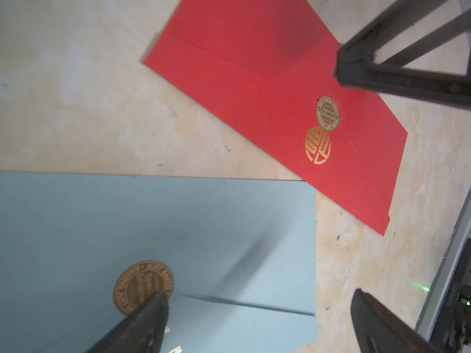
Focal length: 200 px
Query: Toward the light blue envelope at (58, 232): must the red envelope at (248, 55) shift left or right in the frame? Answer in JSON.
Result: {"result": "left"}
Query: Thinking about the gold emblem at (317, 142), would the light blue envelope at (58, 232) need to go farther away from the camera or closer to the camera to end up in the same spot? Answer in JSON.
Result: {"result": "farther"}
Query: Hey, can you tell whether the gold seal at (146, 278) is left or right of the gripper in this picture? Answer in JSON.
Result: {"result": "left"}
Query: in the picture, is the gold emblem at (317, 142) down or up relative to the red envelope at (248, 55)? Answer in JSON.
Result: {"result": "down"}
Query: Which horizontal direction in the frame leads the gold seal at (146, 278) to the gold emblem at (317, 142)? Answer in JSON.
Result: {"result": "right"}
Query: When the gold emblem at (317, 142) is moved to the light blue envelope at (58, 232), is the motion up or down in the image? Answer in JSON.
Result: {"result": "down"}
